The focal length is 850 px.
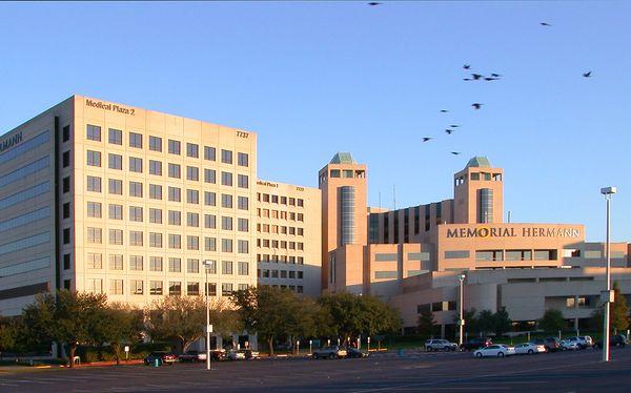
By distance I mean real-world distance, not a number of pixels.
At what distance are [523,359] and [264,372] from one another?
68.4 ft

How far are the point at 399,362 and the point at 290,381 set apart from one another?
83.6 feet

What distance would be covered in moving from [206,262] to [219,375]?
1851 centimetres

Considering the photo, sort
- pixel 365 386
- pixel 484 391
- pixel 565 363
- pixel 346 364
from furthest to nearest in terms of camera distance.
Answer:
pixel 346 364 > pixel 565 363 > pixel 365 386 > pixel 484 391

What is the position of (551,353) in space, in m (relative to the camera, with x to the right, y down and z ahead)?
(21.78, 14.50, 78.06)

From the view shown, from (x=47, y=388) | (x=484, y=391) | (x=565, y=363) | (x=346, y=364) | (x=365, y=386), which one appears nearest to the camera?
(x=484, y=391)

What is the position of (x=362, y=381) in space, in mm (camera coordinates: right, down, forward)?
(2321, 9204, 41969)

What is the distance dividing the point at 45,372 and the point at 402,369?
34.3 meters

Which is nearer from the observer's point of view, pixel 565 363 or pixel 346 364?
pixel 565 363

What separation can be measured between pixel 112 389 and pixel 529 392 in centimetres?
2185

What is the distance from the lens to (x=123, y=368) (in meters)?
79.2

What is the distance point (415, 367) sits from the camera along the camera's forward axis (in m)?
56.5

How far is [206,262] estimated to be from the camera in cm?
7250

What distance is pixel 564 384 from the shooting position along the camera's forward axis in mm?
35188

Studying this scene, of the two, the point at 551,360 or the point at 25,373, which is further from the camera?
the point at 25,373

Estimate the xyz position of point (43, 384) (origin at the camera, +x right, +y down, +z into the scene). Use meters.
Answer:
(-16.40, 11.33, 51.06)

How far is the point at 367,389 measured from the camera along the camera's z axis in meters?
36.6

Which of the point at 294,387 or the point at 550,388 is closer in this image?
the point at 550,388

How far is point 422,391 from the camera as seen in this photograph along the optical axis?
3412 centimetres

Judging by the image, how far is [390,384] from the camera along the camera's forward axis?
129ft

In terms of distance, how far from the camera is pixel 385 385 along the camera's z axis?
1526 inches

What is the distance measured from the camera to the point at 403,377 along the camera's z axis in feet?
145

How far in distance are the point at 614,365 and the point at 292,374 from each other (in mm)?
19140
